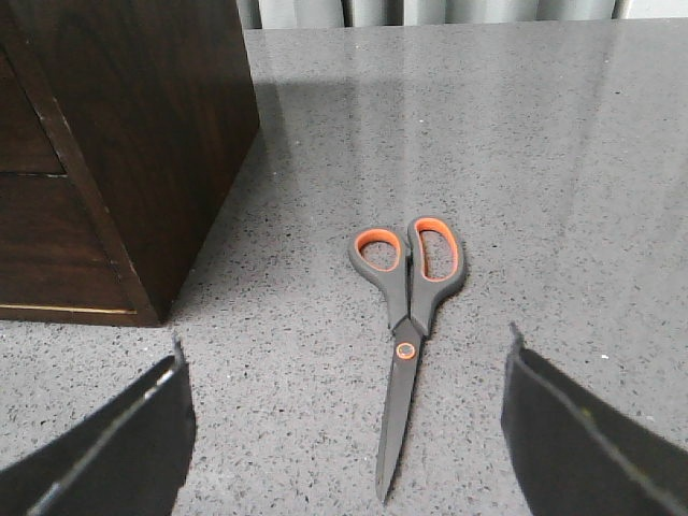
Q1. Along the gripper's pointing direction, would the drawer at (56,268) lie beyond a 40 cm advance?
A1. No

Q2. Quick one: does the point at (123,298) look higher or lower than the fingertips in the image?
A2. Higher

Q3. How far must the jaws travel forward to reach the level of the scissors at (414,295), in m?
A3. About 0.191 m

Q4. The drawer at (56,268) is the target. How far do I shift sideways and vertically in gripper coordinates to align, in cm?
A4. Left 16.2 cm, down 4.5 cm

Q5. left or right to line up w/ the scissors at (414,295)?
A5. Right

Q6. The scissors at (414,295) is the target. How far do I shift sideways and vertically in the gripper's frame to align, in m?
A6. Right 0.043 m, down 0.070 m

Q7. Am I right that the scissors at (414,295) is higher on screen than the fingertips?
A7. Yes

